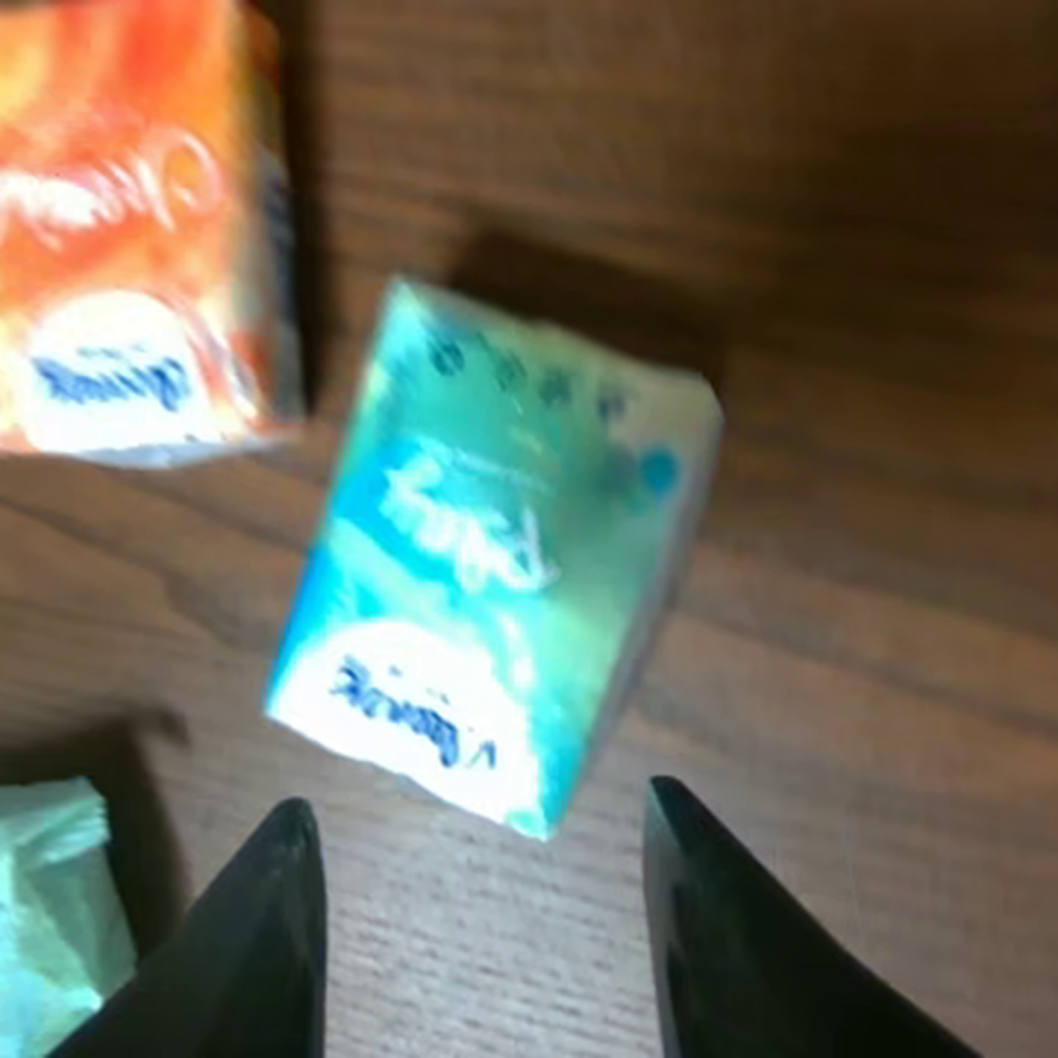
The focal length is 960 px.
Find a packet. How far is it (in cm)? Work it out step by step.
Location: (530, 454)
Edges: (417, 778), (566, 332)
Span in the image = sqrt((566 - 417)^2 + (778 - 332)^2) = 470 px
Physical span ≈ 7.1 cm
Depth = focal length * physical span / span in the image = 960 * 7.1 / 470 = 14.5 cm
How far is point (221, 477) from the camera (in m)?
0.183
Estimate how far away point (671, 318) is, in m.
0.159
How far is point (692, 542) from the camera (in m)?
0.162
